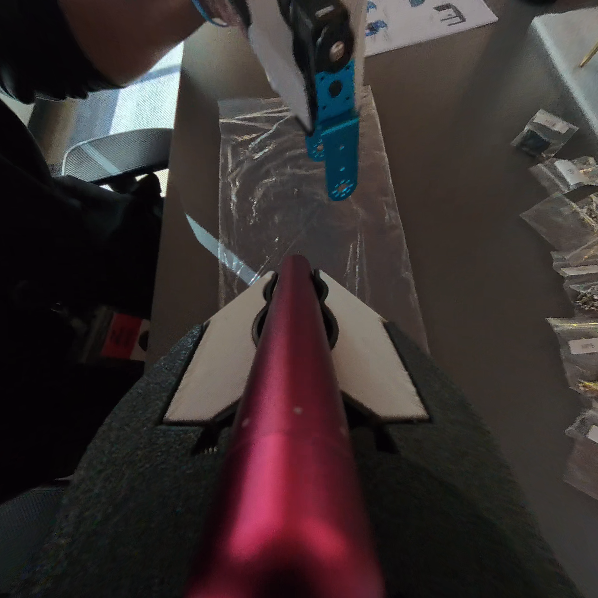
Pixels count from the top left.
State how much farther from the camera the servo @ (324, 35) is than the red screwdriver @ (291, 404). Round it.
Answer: 7 centimeters.
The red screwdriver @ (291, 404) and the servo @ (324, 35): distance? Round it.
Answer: 17 centimeters.
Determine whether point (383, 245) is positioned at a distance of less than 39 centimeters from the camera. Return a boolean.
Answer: True
